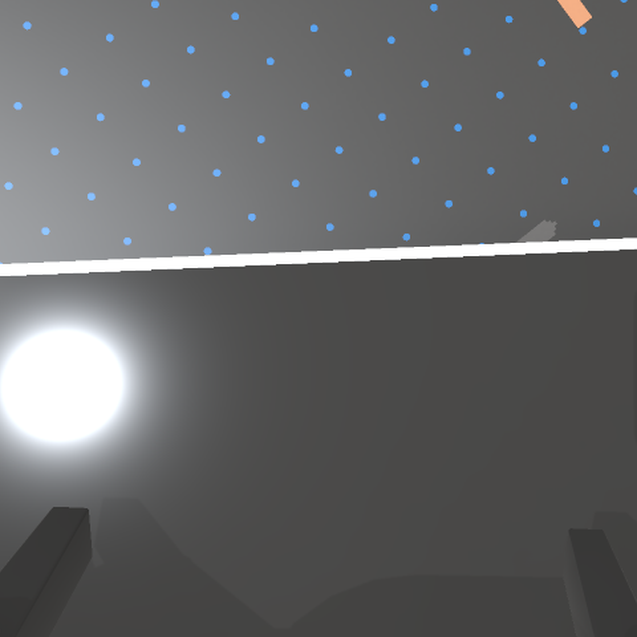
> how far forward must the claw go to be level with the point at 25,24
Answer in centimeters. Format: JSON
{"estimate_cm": 4.4}
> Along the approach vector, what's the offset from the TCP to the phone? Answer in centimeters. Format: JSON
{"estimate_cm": 1.9}
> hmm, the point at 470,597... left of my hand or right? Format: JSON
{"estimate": "right"}
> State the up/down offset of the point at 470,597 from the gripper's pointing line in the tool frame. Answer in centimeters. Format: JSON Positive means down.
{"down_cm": 1.9}
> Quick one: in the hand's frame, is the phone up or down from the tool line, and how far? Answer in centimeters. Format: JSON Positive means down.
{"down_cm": -0.9}
